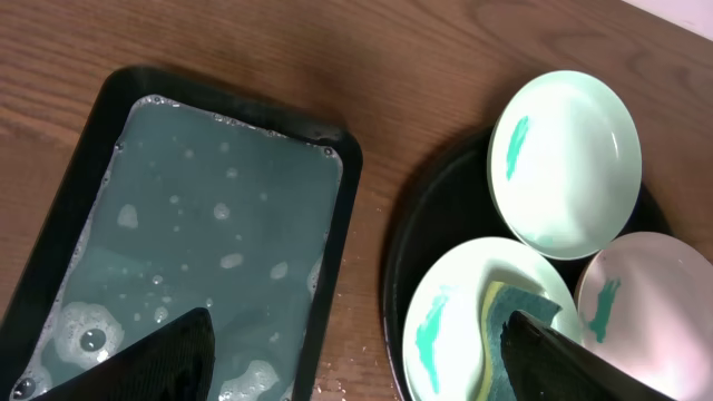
Determine whether the gripper fingers lie to the left or right of the smaller dark teal tray at pixel (342, 223) in image coordinates. right
With a forward move of 500 millimetres, do the fingertips end up short of where they'd be level with the big round black tray at pixel (433, 223)? Yes or no? no
Which side should the gripper move toward to increase its distance from the big round black tray at pixel (433, 223)? left
